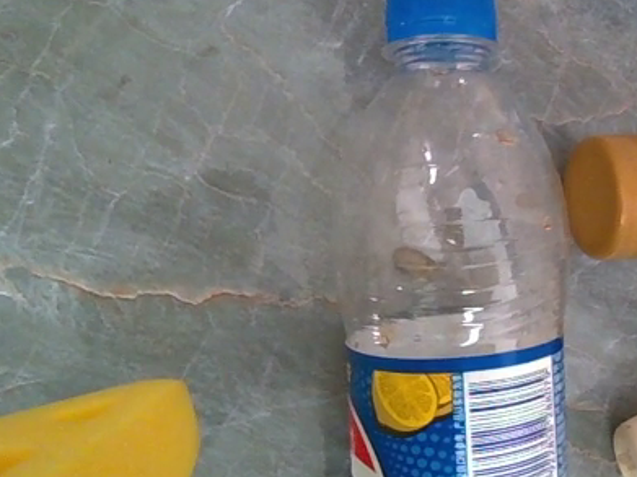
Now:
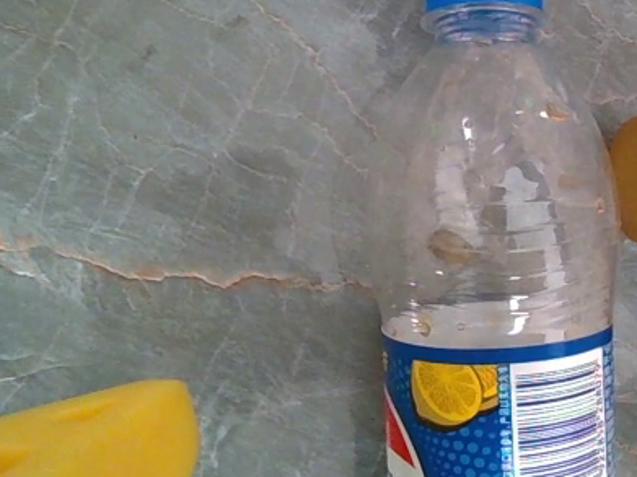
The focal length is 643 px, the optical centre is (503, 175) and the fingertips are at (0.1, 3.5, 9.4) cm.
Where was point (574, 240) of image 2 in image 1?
[524, 255]
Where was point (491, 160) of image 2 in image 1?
[448, 181]
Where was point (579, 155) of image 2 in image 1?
[529, 176]
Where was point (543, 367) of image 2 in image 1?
[494, 374]
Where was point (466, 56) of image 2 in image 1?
[425, 83]
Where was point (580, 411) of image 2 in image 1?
[531, 415]
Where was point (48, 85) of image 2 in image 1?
[25, 113]
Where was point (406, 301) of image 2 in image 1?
[368, 316]
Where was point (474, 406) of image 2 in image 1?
[430, 412]
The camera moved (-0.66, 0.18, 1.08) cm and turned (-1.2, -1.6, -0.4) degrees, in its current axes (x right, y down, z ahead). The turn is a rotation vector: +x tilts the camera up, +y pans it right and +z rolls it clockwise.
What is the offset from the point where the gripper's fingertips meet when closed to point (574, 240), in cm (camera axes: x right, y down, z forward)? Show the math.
In image 1: (524, 255)
Lens distortion: small
With the camera's turn undone = (524, 255) rotated by (1.2, 1.6, 0.4) degrees = (541, 242)
Disparity in x = 541 − 574 = -33 px
Pixels from centre = 541 − 503 = 38 px
Depth = (focal length × move right − pixels from centre × move ahead) / disparity = (643 × (-0.66) − 38 × 1.08) / (-33) = (-424.38 − 41.04) / (-33) = -465.42 / (-33) = 14.1 cm
Right of the camera = (x − centre x) × depth / focal length = (574 − 503) × 14.1 / 643 = 1.6 cm
Down from the camera = (y − centre y) × depth / focal length = (240 − 175) × 14.1 / 643 = 1.4 cm
From the fingertips = (right, down, depth) − fingertips = (1.6, 1.4, 14.1) − (0.1, 3.5, 9.4) = (1.5, -2.1, 4.7) cm
Between the fingers? no
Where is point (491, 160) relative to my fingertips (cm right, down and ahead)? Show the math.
In image 1: (448, 181)
Lens distortion: small
With the camera's turn undone = (448, 181) rotated by (1.2, 1.6, 0.4) degrees = (466, 167)
Disparity in x = 466 − 491 = -25 px
Pixels from centre = 466 − 503 = -37 px
Depth = (focal length × move right − pixels from centre × move ahead) / disparity = (643 × (-0.66) − (-37) × 1.08) / (-25) = (-424.38 − (-39.96)) / (-25) = -384.42 / (-25) = 15.4 cm
Right of the camera = (x − centre x) × depth / focal length = (491 − 503) × 15.4 / 643 = -0.3 cm
Down from the camera = (y − centre y) × depth / focal length = (160 − 175) × 15.4 / 643 = -0.4 cm
From the fingertips = (right, down, depth) − fingertips = (-0.3, -0.4, 15.4) − (0.1, 3.5, 9.4) = (-0.4, -3.9, 6.0) cm
Between the fingers? no
